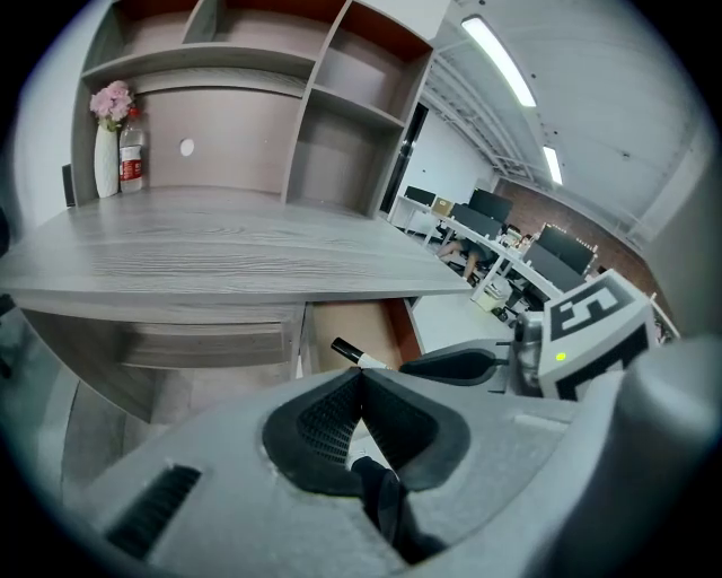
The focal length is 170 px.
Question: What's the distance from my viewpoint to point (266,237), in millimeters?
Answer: About 204 mm

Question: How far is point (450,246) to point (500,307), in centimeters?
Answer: About 118.7 cm

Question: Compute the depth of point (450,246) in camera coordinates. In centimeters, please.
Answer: About 251.3 cm

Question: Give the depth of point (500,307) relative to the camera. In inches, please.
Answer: About 78.1 in

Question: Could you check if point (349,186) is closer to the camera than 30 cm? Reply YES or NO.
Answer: NO

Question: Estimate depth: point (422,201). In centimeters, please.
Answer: About 282.6 cm

